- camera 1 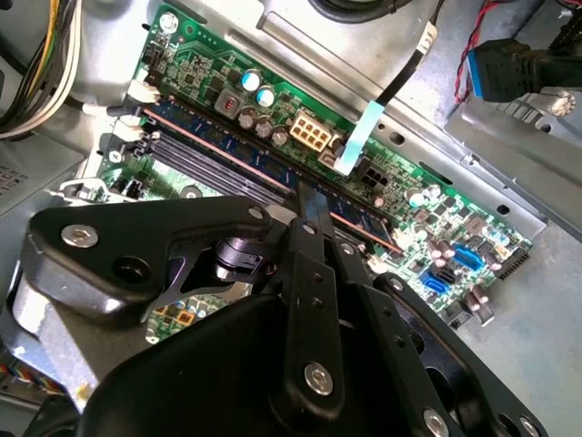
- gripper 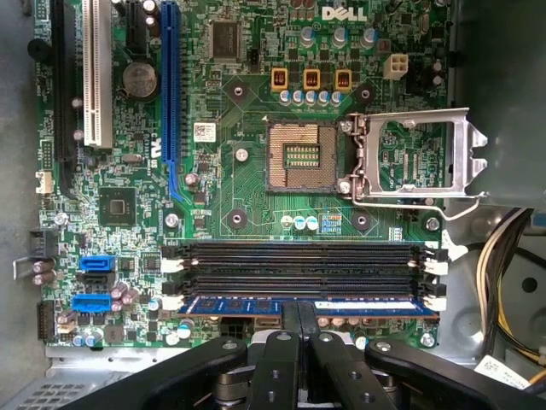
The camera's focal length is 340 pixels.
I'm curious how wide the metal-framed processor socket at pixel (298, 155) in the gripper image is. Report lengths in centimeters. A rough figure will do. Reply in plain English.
4cm
